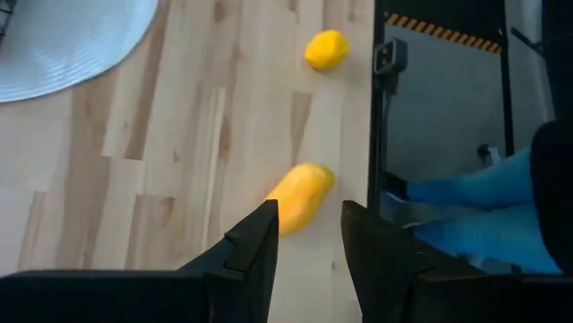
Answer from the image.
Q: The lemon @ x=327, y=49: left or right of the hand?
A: right
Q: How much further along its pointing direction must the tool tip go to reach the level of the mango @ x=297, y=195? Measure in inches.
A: 8.5 inches
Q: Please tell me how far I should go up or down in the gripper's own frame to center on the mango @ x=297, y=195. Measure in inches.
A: 3.8 inches down
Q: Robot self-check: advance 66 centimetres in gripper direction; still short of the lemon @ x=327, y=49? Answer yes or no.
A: no
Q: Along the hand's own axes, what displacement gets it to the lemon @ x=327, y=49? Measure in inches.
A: 1.7 inches right; 2.7 inches up; 13.2 inches forward
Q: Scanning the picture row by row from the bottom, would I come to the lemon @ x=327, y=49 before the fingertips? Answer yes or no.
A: no
